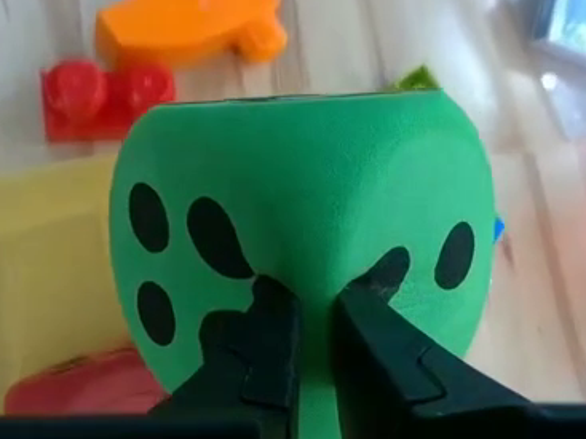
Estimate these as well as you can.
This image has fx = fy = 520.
Query: How much distance separates the camera from the spot at pixel (463, 273) in mm? Format: JSON
Result: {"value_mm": 126}
Query: Tell me the distance from the camera to the spot at pixel (157, 122). Use mm. Format: JSON
Result: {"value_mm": 116}
Query: the depth at the spot at pixel (556, 227) in mm? Format: JSON
Result: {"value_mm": 385}
Query: I'd like to know which is nearer the camera: the spot at pixel (102, 0) or the spot at pixel (130, 162). Format: JSON
Result: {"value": "spot at pixel (130, 162)"}
Query: Estimate depth: the spot at pixel (208, 170). Use mm. Format: JSON
Result: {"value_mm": 105}
Query: From this vantage point, how far off is the spot at pixel (213, 292) in mm? Format: JSON
Result: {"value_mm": 110}
